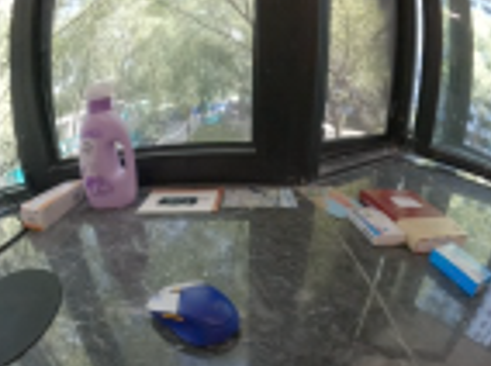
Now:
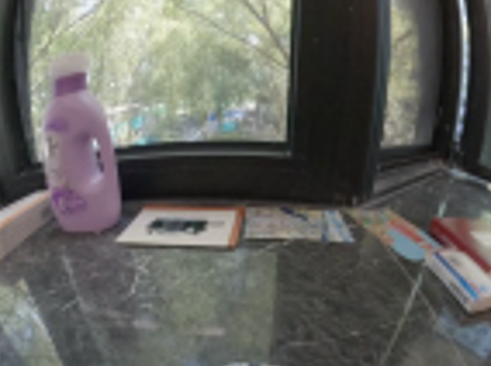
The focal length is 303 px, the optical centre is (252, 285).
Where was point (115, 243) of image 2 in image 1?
[133, 215]
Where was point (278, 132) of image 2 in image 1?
[246, 134]
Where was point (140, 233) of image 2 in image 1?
[150, 207]
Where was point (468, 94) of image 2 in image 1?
[421, 86]
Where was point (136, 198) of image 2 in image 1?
[148, 184]
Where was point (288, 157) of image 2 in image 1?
[254, 152]
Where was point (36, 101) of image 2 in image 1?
[60, 111]
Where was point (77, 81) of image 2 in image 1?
[106, 103]
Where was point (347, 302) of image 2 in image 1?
[285, 238]
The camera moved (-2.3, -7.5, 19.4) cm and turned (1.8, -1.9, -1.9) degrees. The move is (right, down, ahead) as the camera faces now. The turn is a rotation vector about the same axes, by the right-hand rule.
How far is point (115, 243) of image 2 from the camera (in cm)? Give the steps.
Same point in image 1: (133, 215)
Lens distortion: too large to triangulate
Depth by eye ≈ 37.3 cm
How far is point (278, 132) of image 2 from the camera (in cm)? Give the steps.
Same point in image 1: (246, 134)
Lens distortion: too large to triangulate
Depth by eye ≈ 45.5 cm
